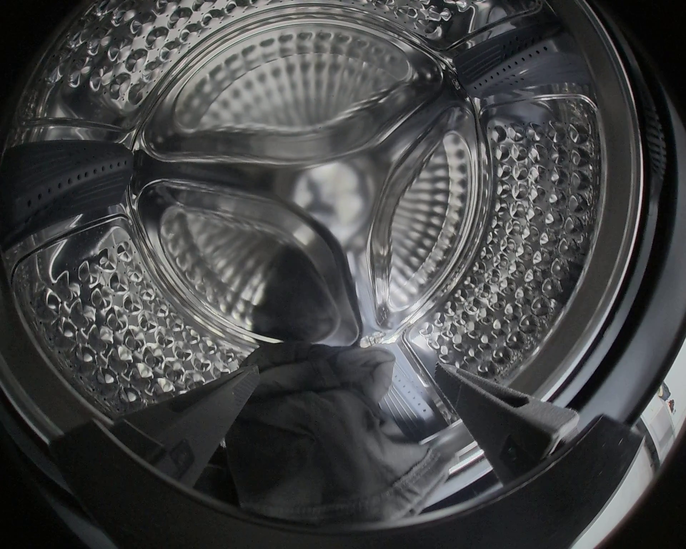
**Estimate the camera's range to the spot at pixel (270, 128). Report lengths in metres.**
Approximately 0.149 metres.

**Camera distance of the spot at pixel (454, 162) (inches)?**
It's roughly 9.0 inches from the lens.

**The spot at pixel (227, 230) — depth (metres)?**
Maybe 0.192 metres.

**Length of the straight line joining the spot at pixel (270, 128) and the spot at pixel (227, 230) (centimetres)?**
roughly 12.1 centimetres

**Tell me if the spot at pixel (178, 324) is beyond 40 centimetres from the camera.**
no

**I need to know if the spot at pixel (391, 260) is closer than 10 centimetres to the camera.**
no

